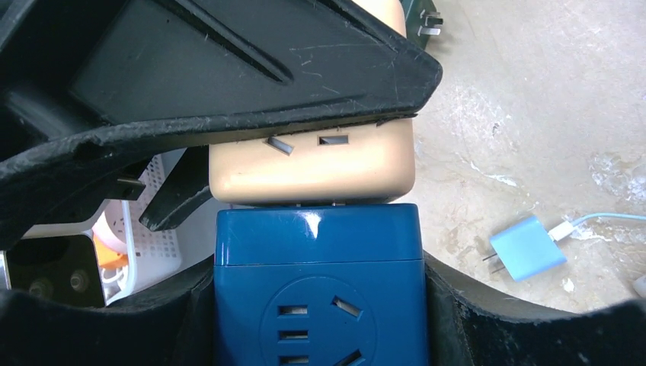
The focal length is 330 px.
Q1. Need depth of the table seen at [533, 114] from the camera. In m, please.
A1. 0.300 metres.

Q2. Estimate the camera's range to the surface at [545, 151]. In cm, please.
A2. 29.1 centimetres.

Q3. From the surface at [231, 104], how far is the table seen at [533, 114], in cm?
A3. 30.9 centimetres.

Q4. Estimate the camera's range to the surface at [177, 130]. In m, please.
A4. 0.075 metres.

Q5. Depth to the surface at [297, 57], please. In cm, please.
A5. 7.8 centimetres.

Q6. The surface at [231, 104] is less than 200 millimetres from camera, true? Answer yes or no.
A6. Yes.

